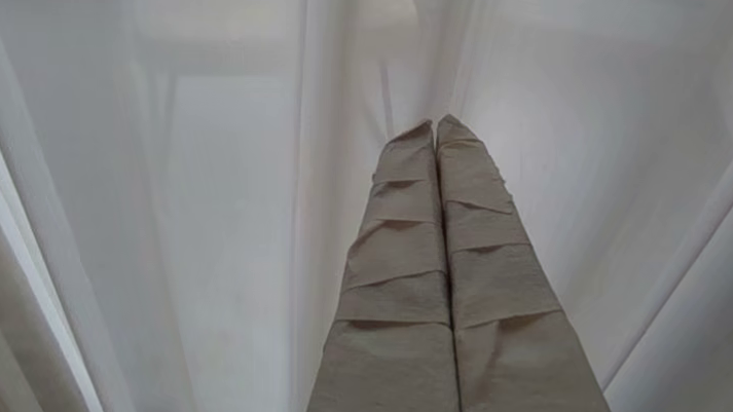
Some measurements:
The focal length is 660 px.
Is the separation between pixel (326, 63) and the camera under 30 cm?
A) Yes
B) No
-> B)
Tell me the distance between the camera and pixel (380, 86).
A) 95 cm
B) 49 cm
-> B)
How far into the scene is pixel (686, 102), counting from the camera?
A) 102 cm
B) 49 cm
-> B)
At what distance from the camera does pixel (579, 127) appear?
A) 8 cm
B) 15 cm
C) 52 cm
D) 27 cm
-> C)
If I'm looking through this camera, how far away is pixel (396, 89)?
A) 13 cm
B) 49 cm
C) 96 cm
D) 25 cm
-> B)
